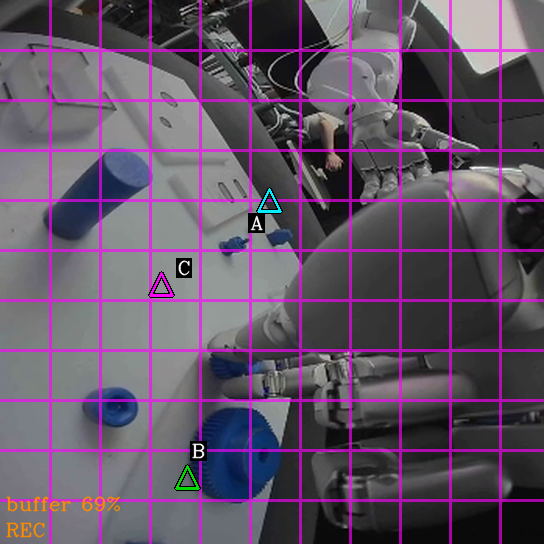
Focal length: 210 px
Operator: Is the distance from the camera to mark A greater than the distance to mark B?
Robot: yep
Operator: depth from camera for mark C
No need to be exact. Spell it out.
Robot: one hundred twelve millimetres
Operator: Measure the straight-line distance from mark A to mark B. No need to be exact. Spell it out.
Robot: three hundred seventy-four millimetres
